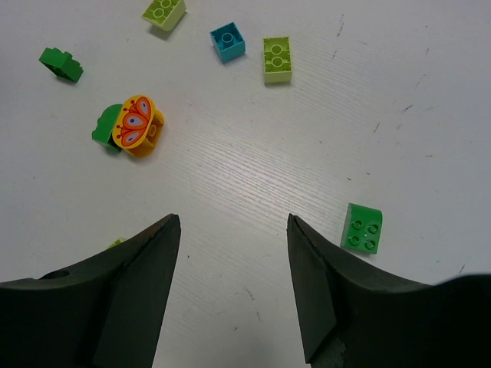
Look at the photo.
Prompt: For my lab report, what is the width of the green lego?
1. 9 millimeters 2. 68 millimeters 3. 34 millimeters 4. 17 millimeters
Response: 3

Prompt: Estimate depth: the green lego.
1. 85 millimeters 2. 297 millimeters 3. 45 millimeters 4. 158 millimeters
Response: 2

